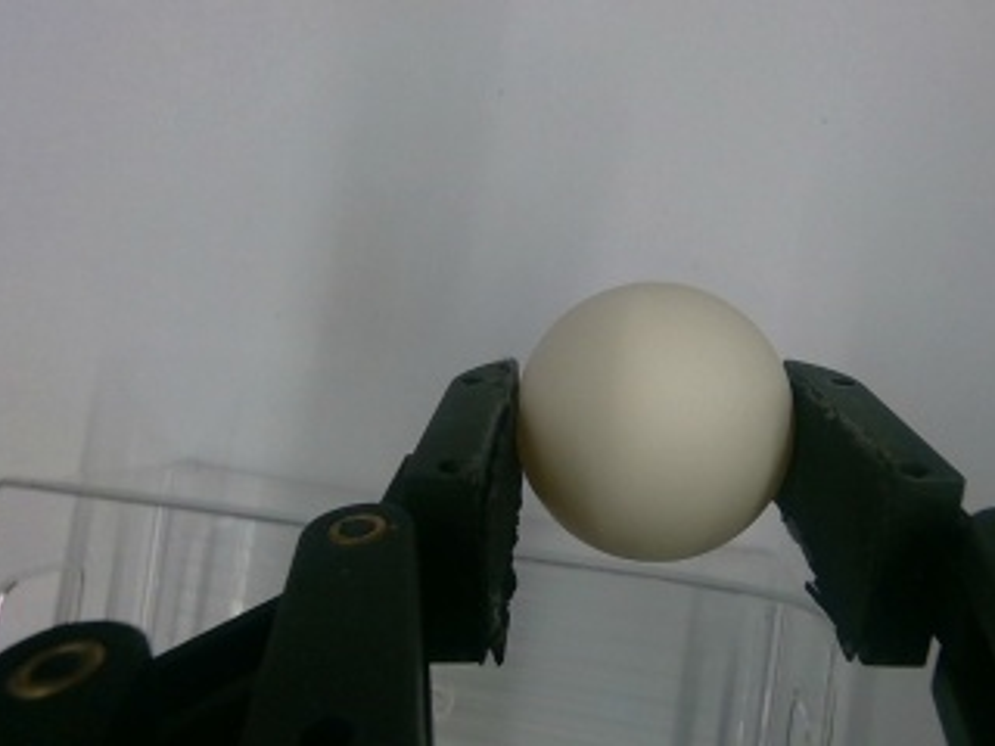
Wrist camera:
For the white ball, the width is 3.4 cm.
